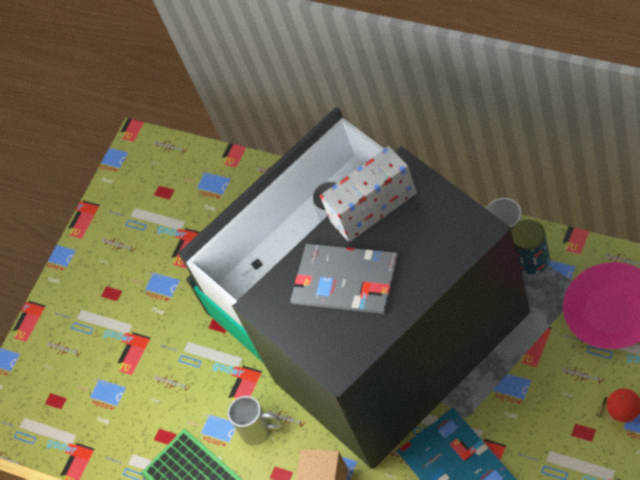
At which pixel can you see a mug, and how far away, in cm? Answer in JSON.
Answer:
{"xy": [251, 420], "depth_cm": 343.7}

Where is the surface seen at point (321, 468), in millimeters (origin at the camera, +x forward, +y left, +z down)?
(3250, -3, 452)

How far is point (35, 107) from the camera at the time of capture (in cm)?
488.6

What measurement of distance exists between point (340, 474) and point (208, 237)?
54.3cm

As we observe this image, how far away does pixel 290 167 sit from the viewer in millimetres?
3373

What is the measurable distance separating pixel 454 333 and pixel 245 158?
0.803 meters

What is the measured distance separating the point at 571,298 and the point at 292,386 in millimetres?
607

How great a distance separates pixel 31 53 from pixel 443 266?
2262 mm

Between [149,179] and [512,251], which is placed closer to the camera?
[512,251]

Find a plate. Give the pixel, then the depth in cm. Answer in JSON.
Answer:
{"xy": [605, 305], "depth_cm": 339.1}

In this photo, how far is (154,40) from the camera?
4916 mm

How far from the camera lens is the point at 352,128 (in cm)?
338.9

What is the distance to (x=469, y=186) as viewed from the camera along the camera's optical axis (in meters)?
4.101

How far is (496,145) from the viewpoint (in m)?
3.873

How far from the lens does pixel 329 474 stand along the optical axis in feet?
10.629

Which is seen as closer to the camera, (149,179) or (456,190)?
(456,190)

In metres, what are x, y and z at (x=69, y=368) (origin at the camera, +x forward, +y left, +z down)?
(3.606, 0.550, 0.282)

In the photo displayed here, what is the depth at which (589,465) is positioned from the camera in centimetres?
322.6

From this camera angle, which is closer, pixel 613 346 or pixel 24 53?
pixel 613 346
